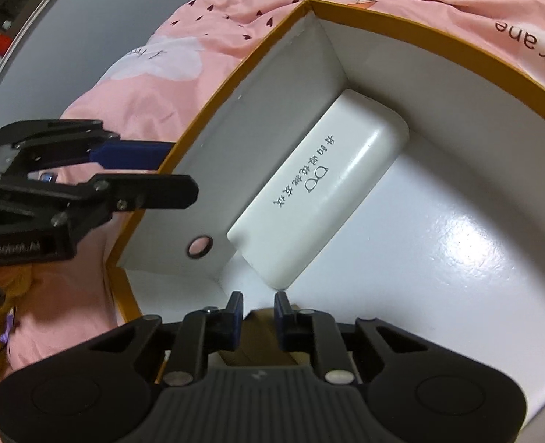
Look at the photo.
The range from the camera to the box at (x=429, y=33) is 0.09m.
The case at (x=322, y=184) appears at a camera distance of 0.20m.
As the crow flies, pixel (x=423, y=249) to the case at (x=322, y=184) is 0.09m.
